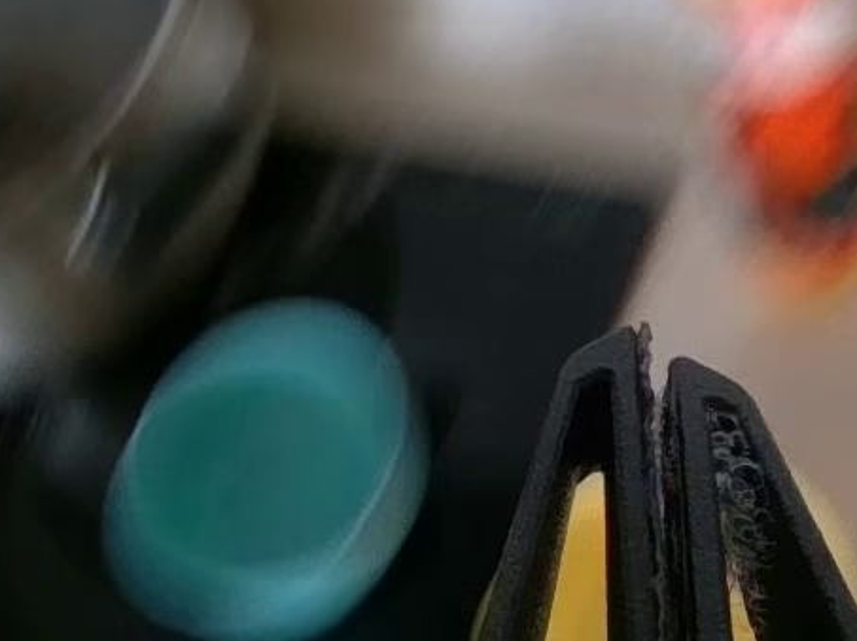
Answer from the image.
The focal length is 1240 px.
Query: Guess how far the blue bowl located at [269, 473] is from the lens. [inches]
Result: That's 19.2 inches.
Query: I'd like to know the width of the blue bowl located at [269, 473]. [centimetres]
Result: 11.9 centimetres
